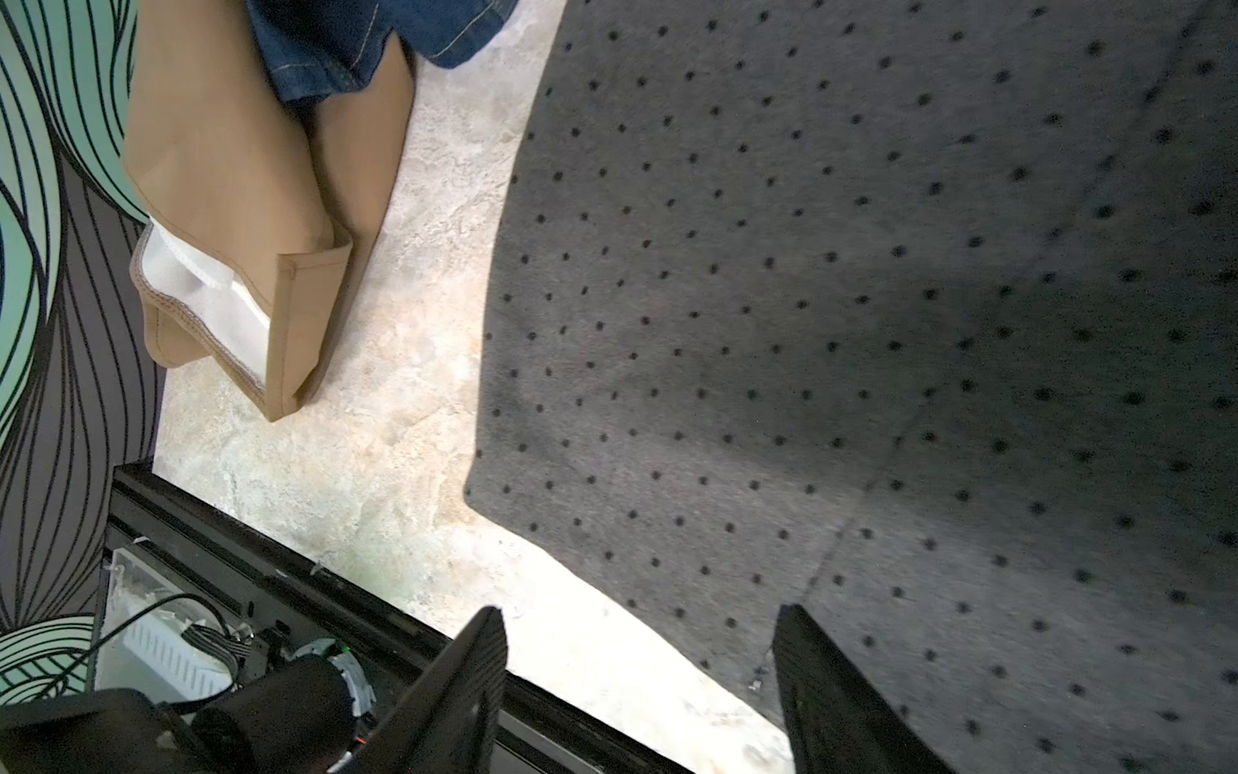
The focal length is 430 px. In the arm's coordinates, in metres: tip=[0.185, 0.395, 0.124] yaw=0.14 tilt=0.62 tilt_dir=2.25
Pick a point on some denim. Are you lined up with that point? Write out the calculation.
Denim: pixel (320, 39)
Spot straight below the gripper: (711, 518)
Gap right in the image: about -0.227 m
Gap up in the image: about 0.251 m
Image right, in the arm's axes = (cos(yaw), sin(yaw)) = (cos(0.14), sin(0.14)) = (0.990, 0.140)
Image up, in the arm's axes = (-sin(yaw), cos(yaw)) = (-0.140, 0.990)
Move = gap right * image right + gap up * image up = -0.227 * (0.990, 0.140) + 0.251 * (-0.140, 0.990) = (-0.260, 0.217) m
Goal = tip + move = (0.185, 0.395) + (-0.260, 0.217) = (-0.075, 0.612) m
Distance to move = sqrt((-0.260)^2 + 0.217^2) = 0.339 m
Lined up (within 0.02 m)? 0.339 >= 0.02, so no
